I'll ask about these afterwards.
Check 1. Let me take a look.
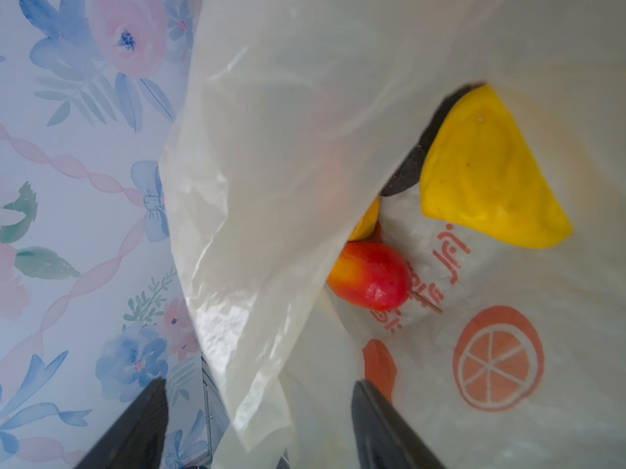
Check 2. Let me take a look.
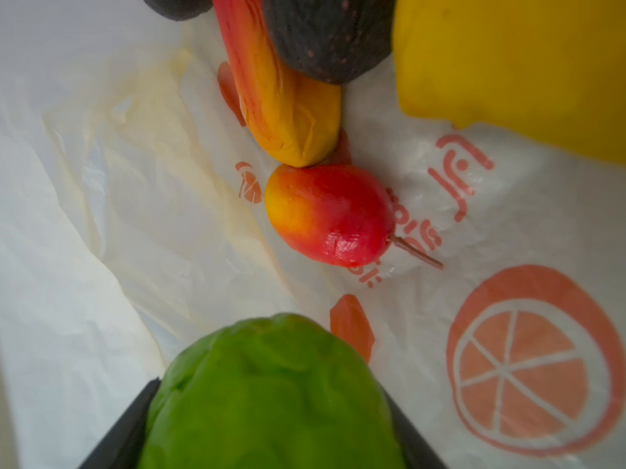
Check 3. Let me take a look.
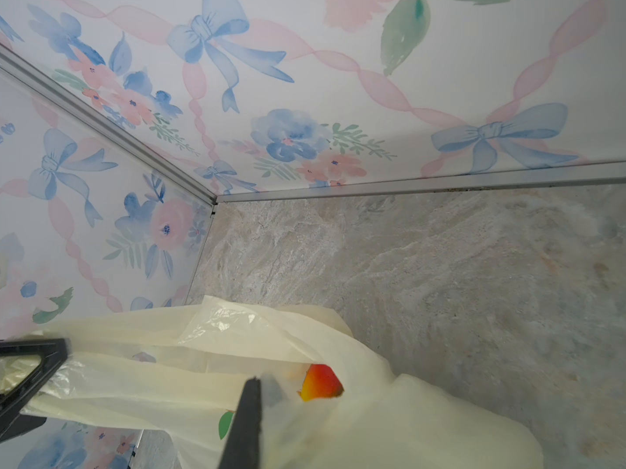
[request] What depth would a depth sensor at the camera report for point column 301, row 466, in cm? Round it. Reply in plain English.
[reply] Point column 301, row 466 sits about 11 centimeters away.
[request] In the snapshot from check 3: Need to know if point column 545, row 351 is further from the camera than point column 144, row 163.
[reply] no
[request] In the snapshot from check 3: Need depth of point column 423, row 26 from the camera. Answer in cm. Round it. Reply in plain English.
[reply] It's 34 centimeters away.
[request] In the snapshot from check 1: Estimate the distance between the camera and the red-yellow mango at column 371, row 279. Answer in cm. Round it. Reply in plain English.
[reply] Around 23 centimeters.
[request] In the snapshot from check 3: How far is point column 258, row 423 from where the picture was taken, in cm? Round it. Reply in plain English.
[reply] Roughly 7 centimeters from the viewpoint.
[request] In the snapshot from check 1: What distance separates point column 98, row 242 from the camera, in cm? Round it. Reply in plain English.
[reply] 45 centimeters from the camera.
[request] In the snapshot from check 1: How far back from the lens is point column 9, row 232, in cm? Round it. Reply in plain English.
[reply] The camera is 36 centimeters from point column 9, row 232.
